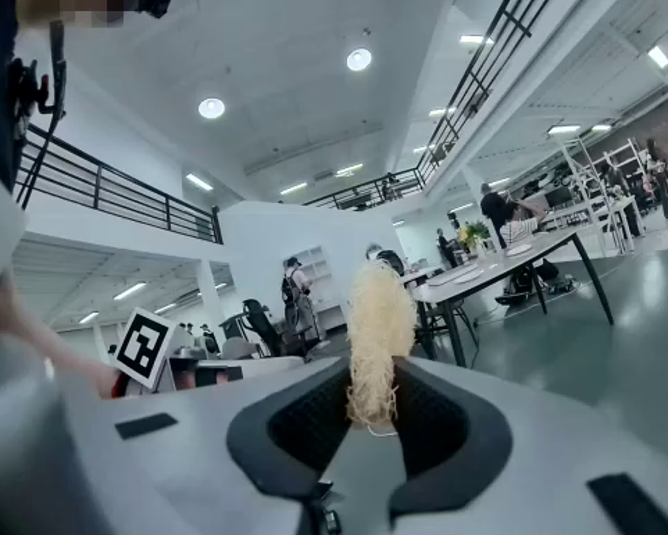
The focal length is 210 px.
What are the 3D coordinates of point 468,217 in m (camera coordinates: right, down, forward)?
(4.623, -1.707, 6.114)

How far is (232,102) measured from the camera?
13.877 feet

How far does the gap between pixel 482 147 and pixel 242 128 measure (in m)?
6.209

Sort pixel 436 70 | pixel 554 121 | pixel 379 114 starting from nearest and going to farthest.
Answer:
pixel 554 121 → pixel 436 70 → pixel 379 114

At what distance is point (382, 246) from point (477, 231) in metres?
3.242

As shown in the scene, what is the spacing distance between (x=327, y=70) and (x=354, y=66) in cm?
123.3

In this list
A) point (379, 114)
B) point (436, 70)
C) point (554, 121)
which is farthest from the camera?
point (379, 114)

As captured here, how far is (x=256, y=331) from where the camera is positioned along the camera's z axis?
2261 millimetres

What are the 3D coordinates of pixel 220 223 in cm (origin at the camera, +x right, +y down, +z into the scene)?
(-280.9, -103.0, 489.9)

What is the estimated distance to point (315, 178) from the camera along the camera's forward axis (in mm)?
8414

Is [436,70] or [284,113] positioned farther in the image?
[284,113]

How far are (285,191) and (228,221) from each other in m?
4.166

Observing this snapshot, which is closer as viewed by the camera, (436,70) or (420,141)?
(436,70)

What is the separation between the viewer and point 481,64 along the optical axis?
194.0cm

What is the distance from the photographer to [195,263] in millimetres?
3907

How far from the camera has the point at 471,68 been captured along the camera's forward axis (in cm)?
217.5

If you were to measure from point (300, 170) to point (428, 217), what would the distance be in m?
5.294

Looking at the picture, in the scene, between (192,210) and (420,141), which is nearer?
(192,210)

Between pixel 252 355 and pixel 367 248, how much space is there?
3.026 m

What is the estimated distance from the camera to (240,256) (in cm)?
474.5

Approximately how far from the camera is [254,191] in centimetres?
786.8

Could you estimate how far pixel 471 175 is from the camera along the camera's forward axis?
3524 millimetres

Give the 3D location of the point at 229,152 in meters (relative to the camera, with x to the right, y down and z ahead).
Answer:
(-3.505, -3.606, 6.054)
